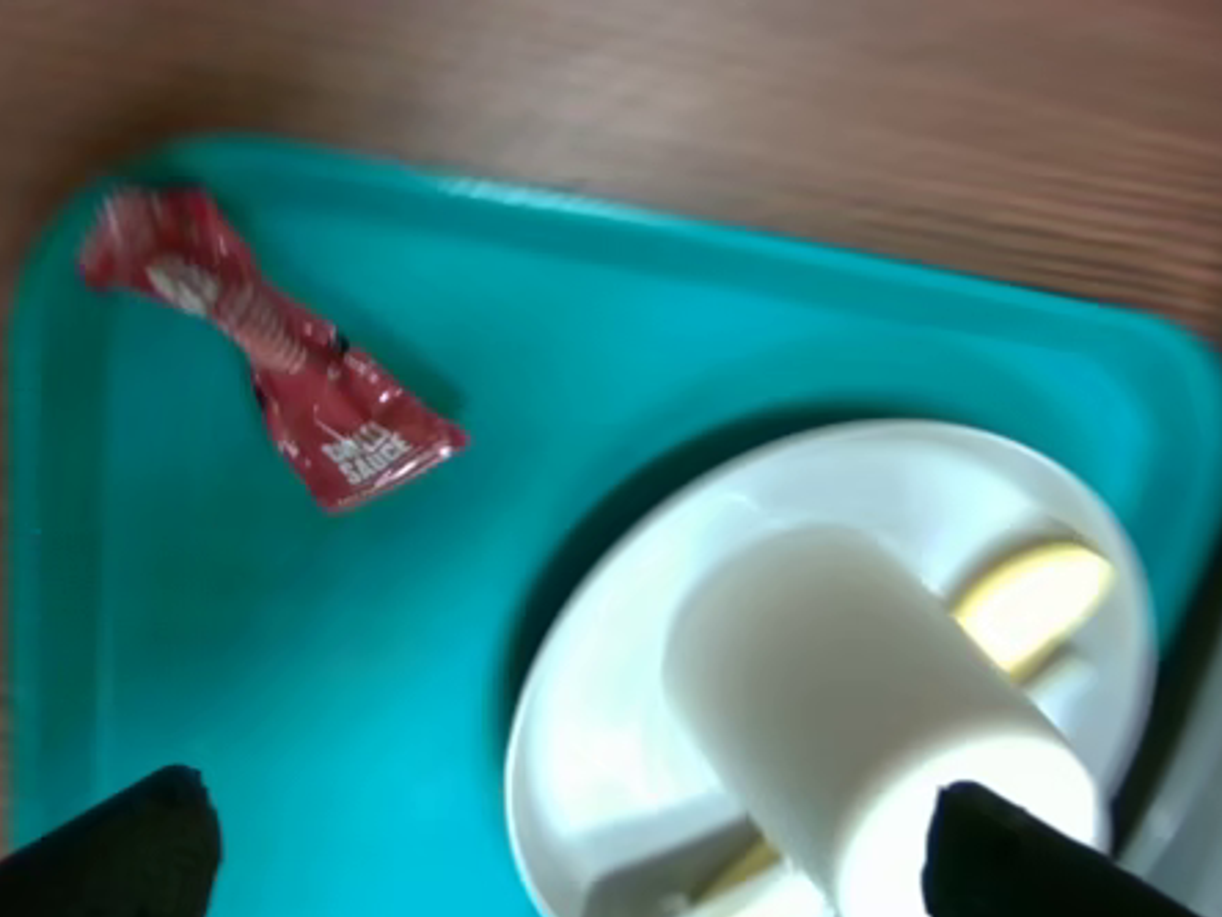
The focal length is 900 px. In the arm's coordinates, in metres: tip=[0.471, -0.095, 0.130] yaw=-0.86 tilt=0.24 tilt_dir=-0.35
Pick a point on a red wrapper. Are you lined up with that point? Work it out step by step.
Red wrapper: pixel (359, 436)
Going straight down, the gripper lands at: (457, 462)
Offset right in the picture ≈ -0.022 m
Offset up in the picture ≈ 0.011 m
Picture right, in the arm's axes = (cos(yaw), sin(yaw)) = (cos(-0.86), sin(-0.86)) = (0.652, -0.758)
Picture up, in the arm's axes = (-sin(yaw), cos(yaw)) = (0.758, 0.652)
Move = offset right × picture right + offset up × picture up = -0.022 × (0.652, -0.758) + 0.011 × (0.758, 0.652) = (-0.006, 0.024) m
New position = tip + move = (0.471, -0.095) + (-0.006, 0.024) = (0.465, -0.071) m
Length of the move = √((-0.006)² + 0.024²) = 0.025 m
Lined up (within 0.02 m)? 0.025 ≥ 0.02, so no
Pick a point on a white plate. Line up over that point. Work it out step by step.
White plate: pixel (939, 486)
Going straight down, the gripper lands at: (457, 462)
Offset right in the picture ≈ 0.124 m
Offset up in the picture ≈ -0.011 m
Picture right, in the arm's axes = (cos(yaw), sin(yaw)) = (cos(-0.86), sin(-0.86)) = (0.652, -0.758)
Picture up, in the arm's axes = (-sin(yaw), cos(yaw)) = (0.758, 0.652)
Move = offset right × picture right + offset up × picture up = 0.124 × (0.652, -0.758) + (-0.011) × (0.758, 0.652) = (0.073, -0.101) m
New position = tip + move = (0.471, -0.095) + (0.073, -0.101) = (0.544, -0.196) m
Length of the move = √(0.073² + (-0.101)²) = 0.125 m
Lined up already (within 0.02 m)? 0.125 ≥ 0.02, so no
